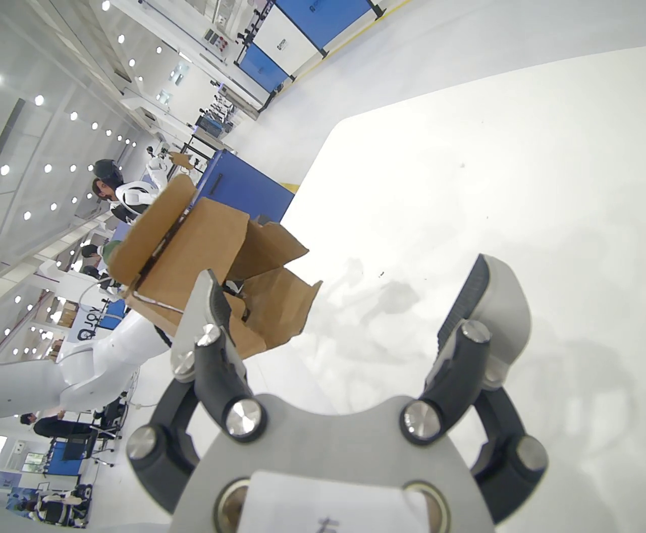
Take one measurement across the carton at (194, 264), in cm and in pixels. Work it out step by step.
Actual size ~ 13.0 cm
Endpoints: (130, 230), (305, 322)
Apparent size = sqrt((305 - 130)**2 + (322 - 230)**2) = 198 px
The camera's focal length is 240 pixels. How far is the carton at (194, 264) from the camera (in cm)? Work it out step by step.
Distance = focal length * actual size / apparent size = 240 * 13.0 / 198 = 15.8 cm
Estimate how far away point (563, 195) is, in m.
0.258
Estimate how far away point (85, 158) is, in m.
4.613
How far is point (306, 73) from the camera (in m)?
4.086
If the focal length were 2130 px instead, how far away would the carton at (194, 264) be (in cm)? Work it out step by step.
Distance = focal length * actual size / apparent size = 2130 * 13.0 / 198 = 139.8 cm
